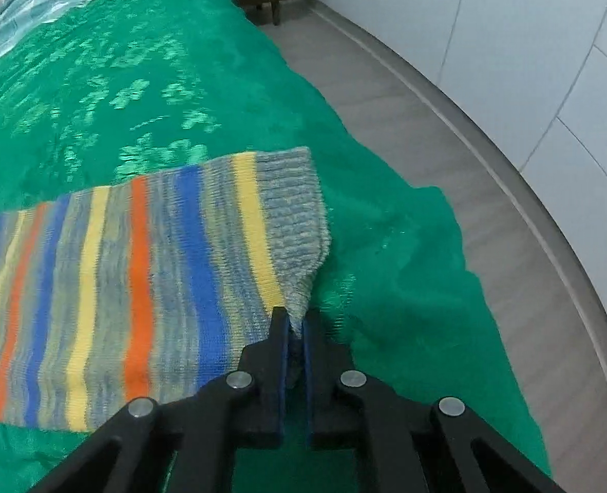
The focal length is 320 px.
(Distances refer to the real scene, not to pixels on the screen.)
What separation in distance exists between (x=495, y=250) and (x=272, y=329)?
2.662ft

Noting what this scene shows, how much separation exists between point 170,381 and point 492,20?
884 millimetres

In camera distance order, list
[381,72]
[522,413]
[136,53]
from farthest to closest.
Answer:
1. [381,72]
2. [136,53]
3. [522,413]

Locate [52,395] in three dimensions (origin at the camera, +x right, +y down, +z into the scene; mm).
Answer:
(-97, 59, 84)

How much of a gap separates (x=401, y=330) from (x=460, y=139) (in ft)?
3.17

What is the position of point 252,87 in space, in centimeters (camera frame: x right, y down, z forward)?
(-3.0, -9.6, 17.3)

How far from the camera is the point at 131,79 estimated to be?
195mm

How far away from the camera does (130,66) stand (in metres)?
0.21

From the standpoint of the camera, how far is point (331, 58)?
1050mm

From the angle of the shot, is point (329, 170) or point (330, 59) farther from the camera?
point (330, 59)

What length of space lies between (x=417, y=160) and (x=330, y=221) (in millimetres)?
803

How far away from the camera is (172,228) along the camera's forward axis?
0.11m

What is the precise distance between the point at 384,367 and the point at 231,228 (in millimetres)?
73

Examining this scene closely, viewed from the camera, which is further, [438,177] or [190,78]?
[438,177]

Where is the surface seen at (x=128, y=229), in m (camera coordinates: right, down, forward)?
(-0.071, -0.007, 0.115)

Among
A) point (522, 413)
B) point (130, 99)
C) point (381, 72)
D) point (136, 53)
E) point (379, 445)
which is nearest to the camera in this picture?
point (379, 445)

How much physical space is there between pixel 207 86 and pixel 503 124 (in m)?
0.79

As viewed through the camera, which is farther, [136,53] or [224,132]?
[136,53]

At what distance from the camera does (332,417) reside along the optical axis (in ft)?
0.21

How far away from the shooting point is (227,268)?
4.20 inches

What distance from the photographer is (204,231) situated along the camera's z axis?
111 millimetres

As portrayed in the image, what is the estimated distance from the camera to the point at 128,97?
182 millimetres

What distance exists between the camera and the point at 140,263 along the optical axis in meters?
0.11
